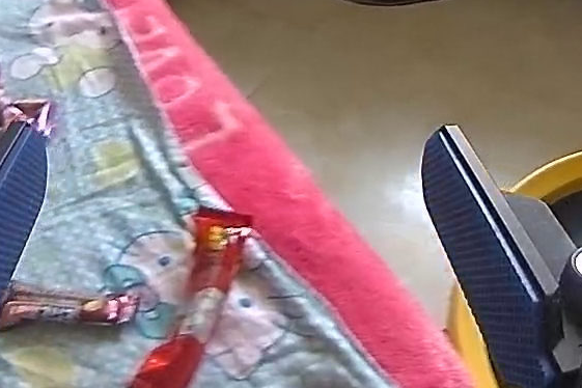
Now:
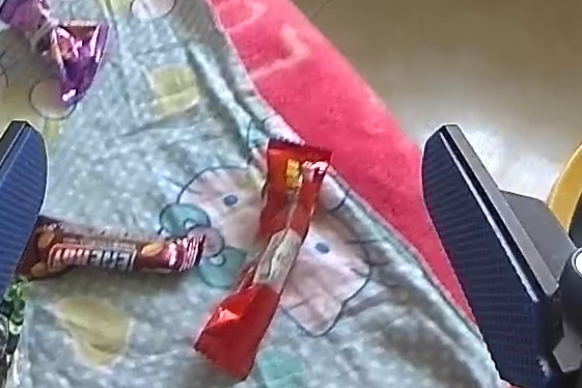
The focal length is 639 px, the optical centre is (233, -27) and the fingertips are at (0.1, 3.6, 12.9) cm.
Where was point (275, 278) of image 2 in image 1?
[200, 330]
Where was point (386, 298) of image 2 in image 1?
[302, 346]
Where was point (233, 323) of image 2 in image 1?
[163, 369]
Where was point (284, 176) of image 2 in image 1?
[209, 240]
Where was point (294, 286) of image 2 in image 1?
[219, 337]
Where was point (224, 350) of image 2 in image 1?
out of view
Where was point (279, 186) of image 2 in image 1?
[205, 248]
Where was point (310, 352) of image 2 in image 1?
out of view
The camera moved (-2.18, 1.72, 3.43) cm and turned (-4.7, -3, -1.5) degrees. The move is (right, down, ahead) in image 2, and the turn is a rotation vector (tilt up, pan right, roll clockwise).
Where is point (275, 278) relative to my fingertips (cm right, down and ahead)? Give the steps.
In image 1: (200, 330)
Lens distortion: too large to triangulate
Depth by eye ≈ 22.9 cm
Right of the camera ≈ 1.7 cm
Down from the camera ≈ 11.9 cm
From the fingertips = (right, down, depth) - fingertips = (1.7, 11.9, 22.9) - (0.1, 3.6, 12.9) = (1.6, 8.3, 10.0) cm
Between the fingers? no
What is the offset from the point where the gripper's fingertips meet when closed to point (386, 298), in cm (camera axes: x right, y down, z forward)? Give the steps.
In image 1: (302, 346)
Lens distortion: too large to triangulate
Depth by eye ≈ 23.1 cm
Right of the camera ≈ 6.2 cm
Down from the camera ≈ 13.3 cm
From the fingertips = (right, down, depth) - fingertips = (6.2, 13.3, 23.1) - (0.1, 3.6, 12.9) = (6.1, 9.7, 10.2) cm
Between the fingers? no
